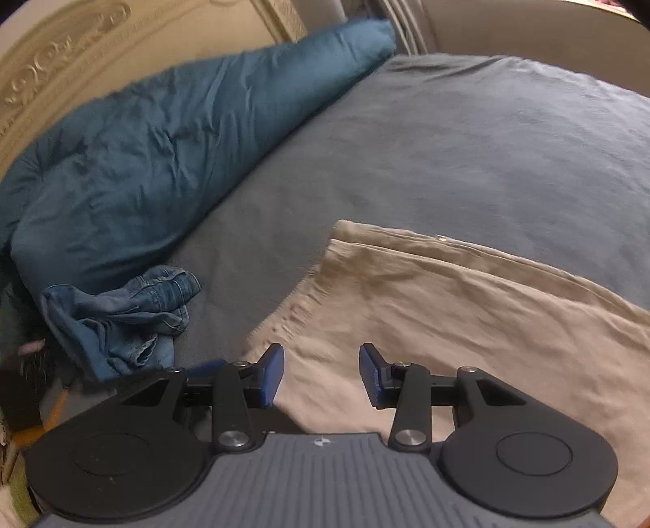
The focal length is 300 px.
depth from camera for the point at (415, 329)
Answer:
I'd estimate 9.4 inches.
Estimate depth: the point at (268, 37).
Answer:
The point at (268, 37) sits about 35.1 inches away.
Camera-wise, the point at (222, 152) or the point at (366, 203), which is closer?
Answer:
Closer: the point at (366, 203)
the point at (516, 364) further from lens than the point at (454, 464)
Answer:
yep
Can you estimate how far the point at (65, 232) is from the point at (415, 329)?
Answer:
Approximately 22.0 inches.
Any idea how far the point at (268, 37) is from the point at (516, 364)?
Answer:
Somewhere around 50.3 inches.
